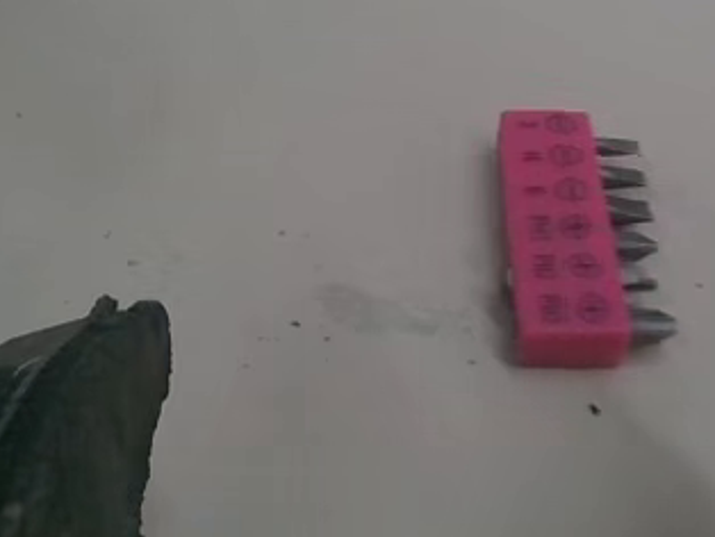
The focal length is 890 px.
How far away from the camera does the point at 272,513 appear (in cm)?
11.3

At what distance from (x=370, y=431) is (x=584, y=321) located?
0.108 ft

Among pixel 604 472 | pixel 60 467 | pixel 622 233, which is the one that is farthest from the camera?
pixel 622 233

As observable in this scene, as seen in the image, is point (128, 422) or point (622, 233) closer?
point (128, 422)

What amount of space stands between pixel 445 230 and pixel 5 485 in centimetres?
9.5

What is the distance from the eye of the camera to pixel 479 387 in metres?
0.126

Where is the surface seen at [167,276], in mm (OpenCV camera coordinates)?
(-29, 1, 141)

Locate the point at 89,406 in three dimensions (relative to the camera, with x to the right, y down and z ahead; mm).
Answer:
(-22, 11, 76)

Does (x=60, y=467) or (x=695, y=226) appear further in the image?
(x=695, y=226)

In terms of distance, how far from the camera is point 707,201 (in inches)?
5.76

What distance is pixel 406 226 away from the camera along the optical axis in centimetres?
14.6

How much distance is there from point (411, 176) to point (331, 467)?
0.185 ft

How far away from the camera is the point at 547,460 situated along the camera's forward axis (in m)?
0.118

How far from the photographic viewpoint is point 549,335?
12.3 centimetres

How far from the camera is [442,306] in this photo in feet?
0.445

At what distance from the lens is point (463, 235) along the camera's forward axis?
0.144m

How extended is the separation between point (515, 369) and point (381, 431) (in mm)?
22

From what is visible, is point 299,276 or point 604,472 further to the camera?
point 299,276

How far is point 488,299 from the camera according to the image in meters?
0.136

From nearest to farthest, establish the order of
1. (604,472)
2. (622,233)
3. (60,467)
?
(60,467), (604,472), (622,233)

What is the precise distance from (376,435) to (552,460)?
0.077 feet

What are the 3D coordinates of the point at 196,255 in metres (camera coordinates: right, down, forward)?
(-0.025, -0.002, 0.144)
